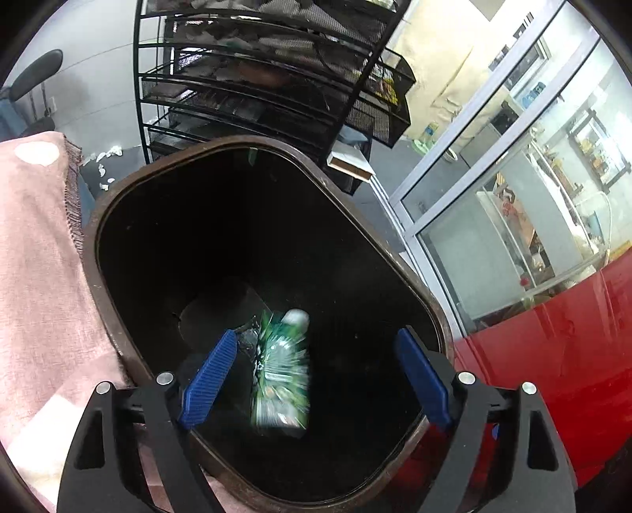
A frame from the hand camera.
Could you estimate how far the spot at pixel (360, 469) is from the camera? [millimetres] 137 millimetres
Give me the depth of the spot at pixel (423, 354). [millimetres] 83 millimetres
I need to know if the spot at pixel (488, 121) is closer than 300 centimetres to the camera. yes
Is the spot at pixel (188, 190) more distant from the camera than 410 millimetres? no
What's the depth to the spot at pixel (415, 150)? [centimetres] 164 centimetres
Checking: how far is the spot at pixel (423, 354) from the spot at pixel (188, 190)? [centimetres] 23 centimetres
